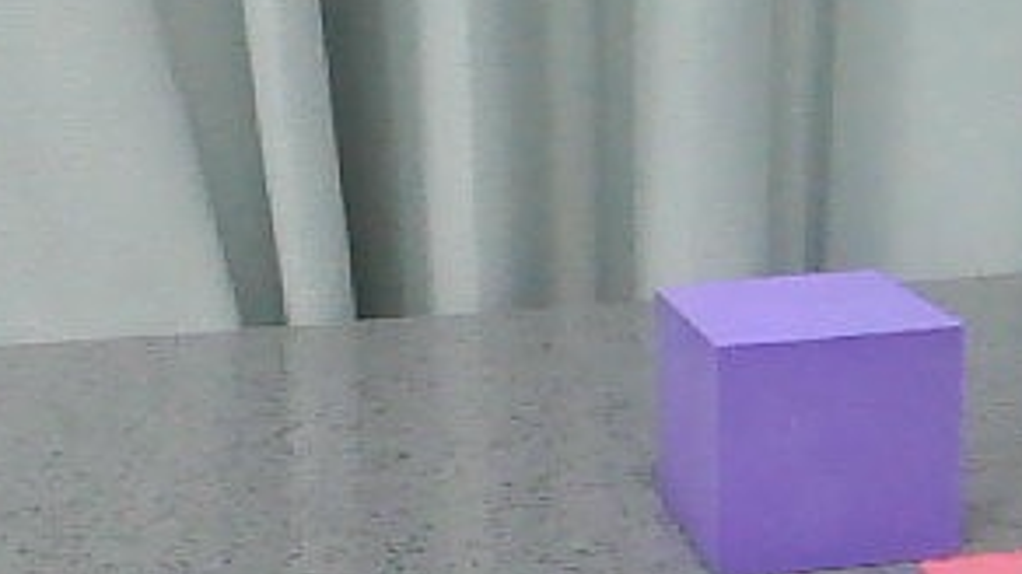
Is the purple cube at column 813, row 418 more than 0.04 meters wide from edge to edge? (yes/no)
Yes.
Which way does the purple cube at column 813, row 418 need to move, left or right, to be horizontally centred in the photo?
Left.
